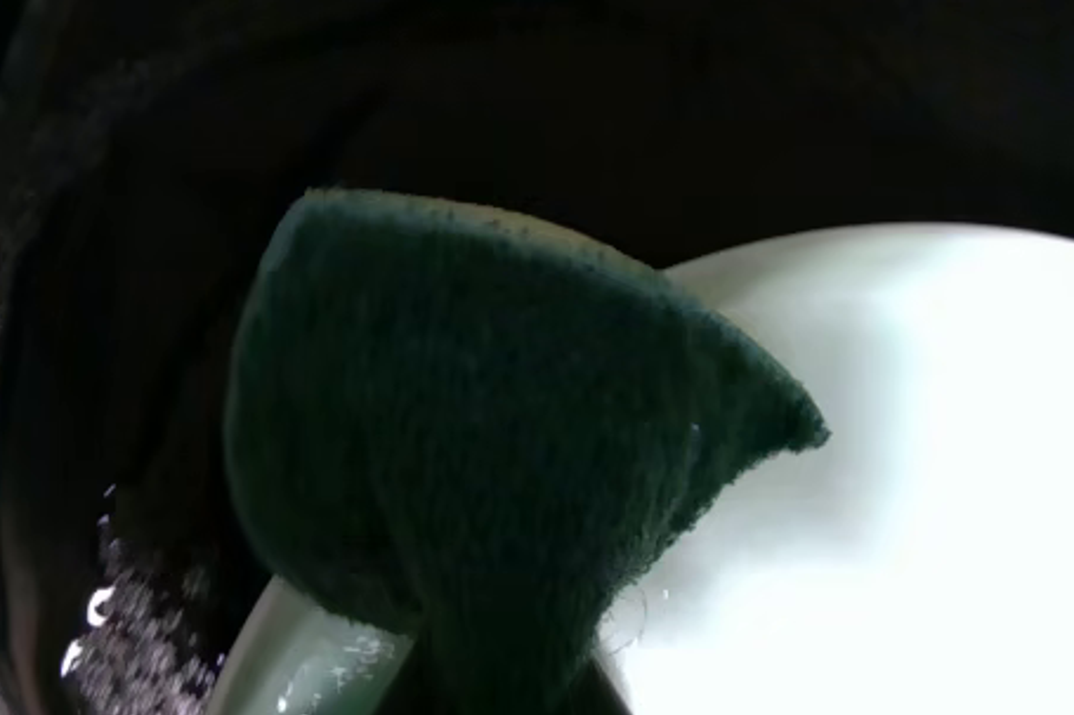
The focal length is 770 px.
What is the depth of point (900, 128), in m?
0.107
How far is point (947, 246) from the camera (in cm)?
10.1
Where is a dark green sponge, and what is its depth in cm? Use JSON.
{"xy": [470, 442], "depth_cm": 7.2}
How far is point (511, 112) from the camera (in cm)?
9.9
